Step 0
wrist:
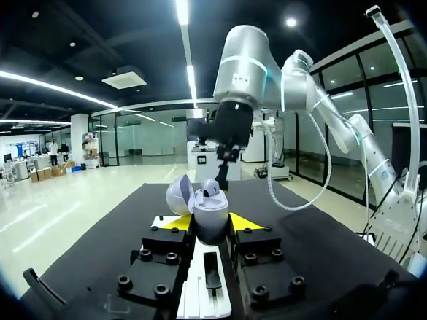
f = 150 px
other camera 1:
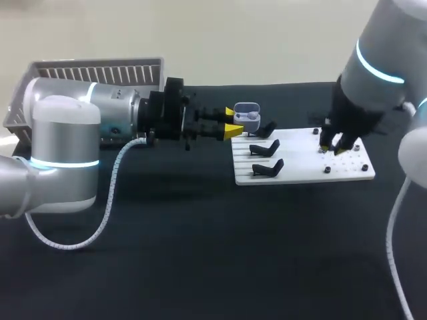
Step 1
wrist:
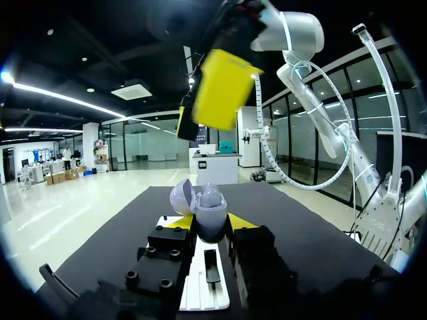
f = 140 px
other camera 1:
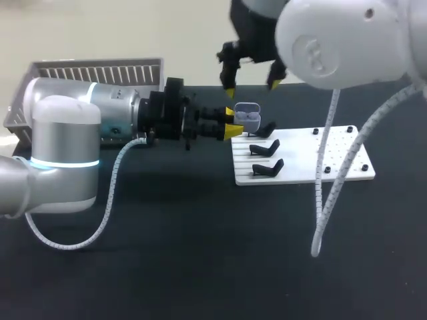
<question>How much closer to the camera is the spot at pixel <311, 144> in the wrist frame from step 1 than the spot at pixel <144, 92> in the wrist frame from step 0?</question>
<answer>1.462 metres</answer>
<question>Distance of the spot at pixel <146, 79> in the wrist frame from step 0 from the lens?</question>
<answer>approximately 3.282 metres</answer>
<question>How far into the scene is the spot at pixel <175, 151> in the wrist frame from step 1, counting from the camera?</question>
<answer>approximately 4.928 metres</answer>
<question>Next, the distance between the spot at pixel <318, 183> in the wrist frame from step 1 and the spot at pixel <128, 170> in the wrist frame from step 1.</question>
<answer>approximately 6.292 metres</answer>
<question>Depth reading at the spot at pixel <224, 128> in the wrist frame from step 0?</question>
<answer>approximately 0.249 metres</answer>
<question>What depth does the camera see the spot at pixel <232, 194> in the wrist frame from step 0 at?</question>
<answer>approximately 0.610 metres</answer>
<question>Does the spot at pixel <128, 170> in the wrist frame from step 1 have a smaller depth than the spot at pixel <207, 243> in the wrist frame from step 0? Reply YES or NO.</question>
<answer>NO</answer>
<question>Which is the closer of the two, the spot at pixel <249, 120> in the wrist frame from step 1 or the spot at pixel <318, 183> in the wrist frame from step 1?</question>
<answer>the spot at pixel <318, 183> in the wrist frame from step 1</answer>
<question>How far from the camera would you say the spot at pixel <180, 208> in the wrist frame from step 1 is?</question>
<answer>approximately 0.102 metres</answer>
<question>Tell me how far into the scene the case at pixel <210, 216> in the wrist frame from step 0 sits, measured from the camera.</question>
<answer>approximately 0.102 metres</answer>
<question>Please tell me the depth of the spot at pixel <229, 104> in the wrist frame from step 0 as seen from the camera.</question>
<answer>approximately 0.253 metres</answer>
